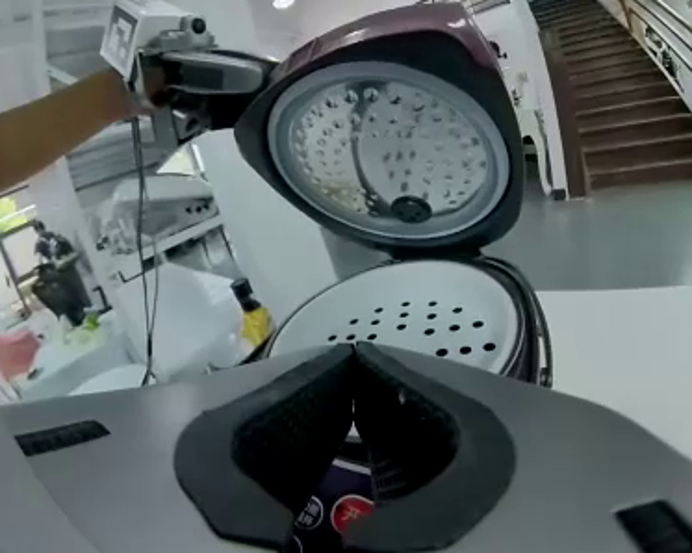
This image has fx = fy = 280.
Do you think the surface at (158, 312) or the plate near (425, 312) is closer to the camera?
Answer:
In this photo, of the surface at (158, 312) and the plate near (425, 312), the one closer to the camera is the plate near (425, 312).
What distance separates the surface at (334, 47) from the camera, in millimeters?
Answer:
The z-distance from the camera to the surface at (334, 47) is 147 millimeters.
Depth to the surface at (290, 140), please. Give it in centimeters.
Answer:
Relative to the camera, the surface at (290, 140) sits at a depth of 24.2 centimeters.
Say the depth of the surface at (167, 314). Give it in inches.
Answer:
The surface at (167, 314) is at a depth of 54.3 inches.
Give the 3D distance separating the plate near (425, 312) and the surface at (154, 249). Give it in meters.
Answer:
The distance separating the plate near (425, 312) and the surface at (154, 249) is roughly 0.895 meters.
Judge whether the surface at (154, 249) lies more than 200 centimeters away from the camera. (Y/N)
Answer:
N
